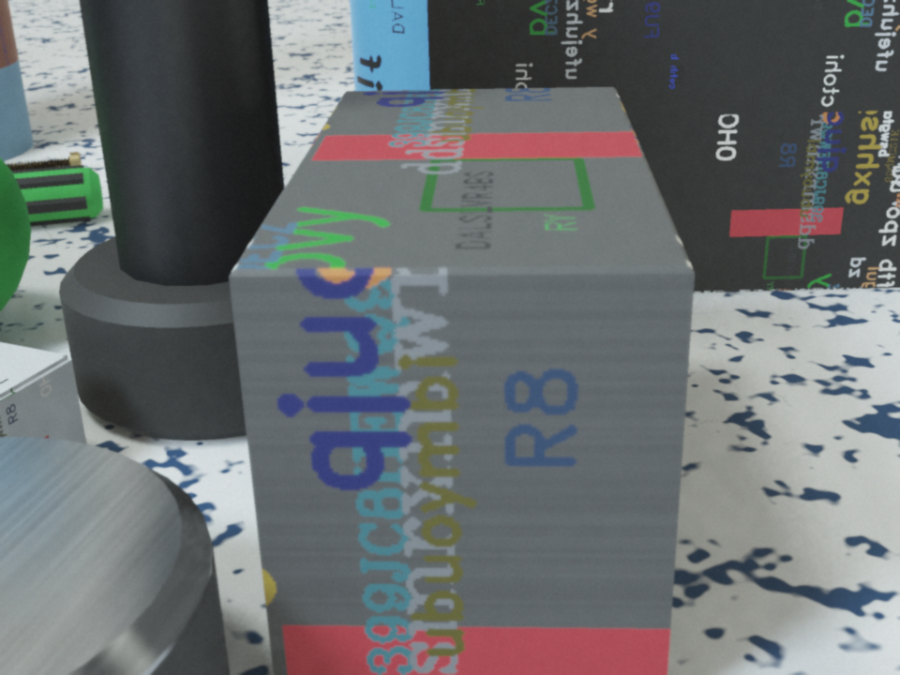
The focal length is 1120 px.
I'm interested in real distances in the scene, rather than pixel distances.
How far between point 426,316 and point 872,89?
0.215 meters

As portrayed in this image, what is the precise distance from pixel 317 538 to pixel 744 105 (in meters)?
0.206

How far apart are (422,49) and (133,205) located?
0.155 m

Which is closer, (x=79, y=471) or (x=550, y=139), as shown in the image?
(x=79, y=471)

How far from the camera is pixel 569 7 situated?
30.8 centimetres

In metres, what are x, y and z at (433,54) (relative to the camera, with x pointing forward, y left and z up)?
(0.313, 0.005, 0.079)

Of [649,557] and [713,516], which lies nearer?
[649,557]

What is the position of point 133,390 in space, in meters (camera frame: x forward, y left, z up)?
(0.259, 0.073, -0.012)

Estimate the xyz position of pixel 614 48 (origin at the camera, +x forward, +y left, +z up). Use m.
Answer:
(0.313, -0.046, 0.080)

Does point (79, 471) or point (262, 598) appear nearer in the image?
point (79, 471)

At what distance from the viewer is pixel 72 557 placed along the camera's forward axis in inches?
6.44

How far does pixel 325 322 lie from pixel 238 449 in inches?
4.51

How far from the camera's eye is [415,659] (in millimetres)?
179

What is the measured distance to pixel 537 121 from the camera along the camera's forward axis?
0.752 feet

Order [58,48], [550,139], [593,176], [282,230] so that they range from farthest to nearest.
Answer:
[58,48], [550,139], [593,176], [282,230]

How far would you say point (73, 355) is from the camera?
0.893 ft

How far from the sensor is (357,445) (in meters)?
0.164

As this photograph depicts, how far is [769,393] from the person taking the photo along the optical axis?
282 mm

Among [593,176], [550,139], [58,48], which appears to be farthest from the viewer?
[58,48]

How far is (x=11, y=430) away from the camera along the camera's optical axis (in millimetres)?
236

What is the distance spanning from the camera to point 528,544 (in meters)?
0.170

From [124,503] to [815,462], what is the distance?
0.152 meters
